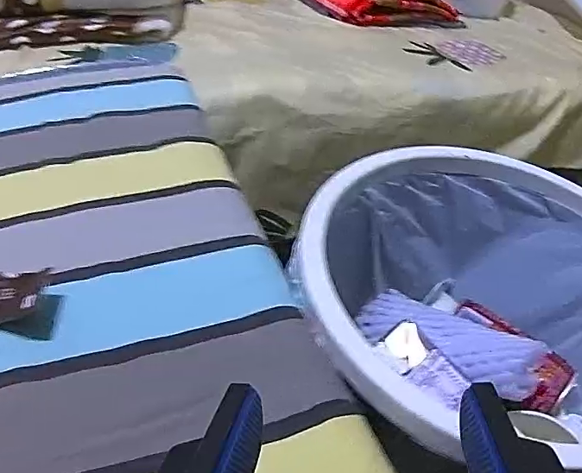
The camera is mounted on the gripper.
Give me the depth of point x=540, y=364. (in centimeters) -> That's 26.8cm.
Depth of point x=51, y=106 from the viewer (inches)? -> I'd estimate 14.0in.
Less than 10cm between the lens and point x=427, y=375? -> No.
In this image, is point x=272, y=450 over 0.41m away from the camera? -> No.
